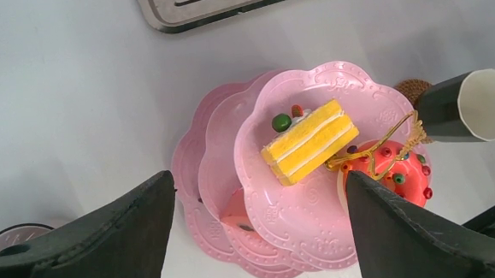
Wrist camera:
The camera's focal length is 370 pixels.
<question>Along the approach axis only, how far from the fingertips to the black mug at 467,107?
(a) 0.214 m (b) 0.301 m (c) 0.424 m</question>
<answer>a</answer>
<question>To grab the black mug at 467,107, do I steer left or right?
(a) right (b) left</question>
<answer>a</answer>
